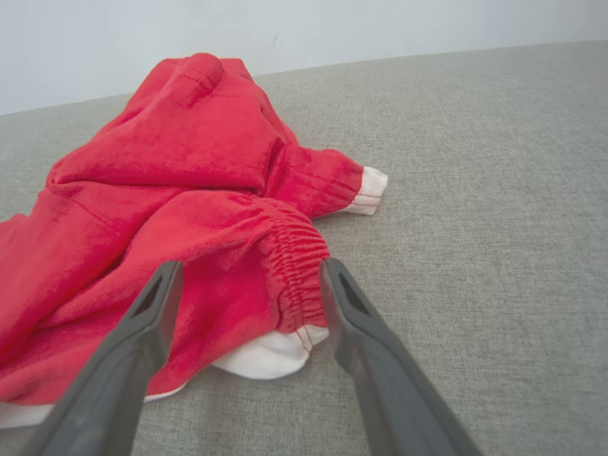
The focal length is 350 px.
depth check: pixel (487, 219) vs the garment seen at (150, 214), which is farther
pixel (487, 219)

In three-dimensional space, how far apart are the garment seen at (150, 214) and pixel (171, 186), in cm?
1.8 cm

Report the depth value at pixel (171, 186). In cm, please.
15.9 cm

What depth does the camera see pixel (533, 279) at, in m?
0.152 m

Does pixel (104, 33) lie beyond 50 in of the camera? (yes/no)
no

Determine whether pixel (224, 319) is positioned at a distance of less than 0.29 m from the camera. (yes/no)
yes

